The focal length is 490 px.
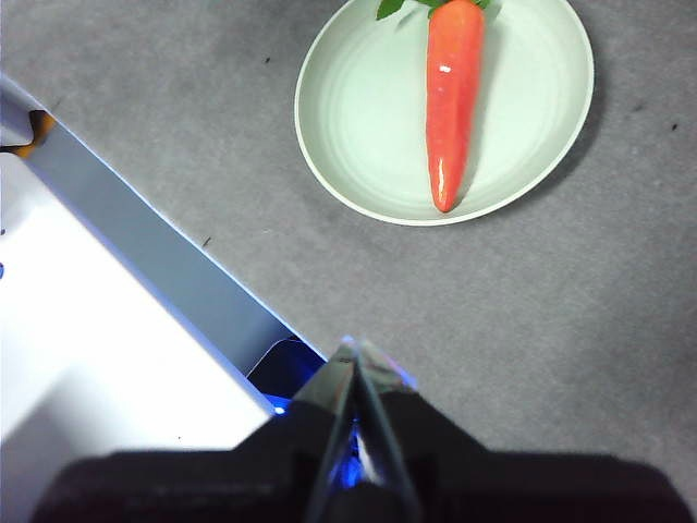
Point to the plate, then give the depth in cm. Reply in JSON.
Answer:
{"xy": [359, 109], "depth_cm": 37.1}

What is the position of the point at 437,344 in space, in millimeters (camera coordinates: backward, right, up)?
(-315, 51, -54)

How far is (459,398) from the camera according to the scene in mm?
303

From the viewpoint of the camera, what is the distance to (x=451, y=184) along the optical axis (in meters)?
0.316

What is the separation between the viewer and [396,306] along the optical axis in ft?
1.077

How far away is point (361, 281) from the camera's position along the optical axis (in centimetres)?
33.9

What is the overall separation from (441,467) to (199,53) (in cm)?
44.6

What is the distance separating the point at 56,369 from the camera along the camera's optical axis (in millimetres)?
378

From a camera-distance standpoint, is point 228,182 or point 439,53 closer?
point 439,53

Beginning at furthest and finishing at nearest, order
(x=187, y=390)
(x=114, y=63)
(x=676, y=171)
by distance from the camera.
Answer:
(x=114, y=63), (x=187, y=390), (x=676, y=171)

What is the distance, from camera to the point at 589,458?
58mm

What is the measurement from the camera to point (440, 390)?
307mm

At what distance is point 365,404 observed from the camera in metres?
0.107

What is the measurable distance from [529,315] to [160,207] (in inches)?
11.46

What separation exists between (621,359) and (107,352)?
35.1 centimetres

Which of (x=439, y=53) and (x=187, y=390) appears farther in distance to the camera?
(x=187, y=390)

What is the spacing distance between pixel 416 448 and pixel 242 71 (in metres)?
0.395

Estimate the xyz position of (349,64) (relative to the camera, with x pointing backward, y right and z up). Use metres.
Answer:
(-0.384, -0.006, 0.152)
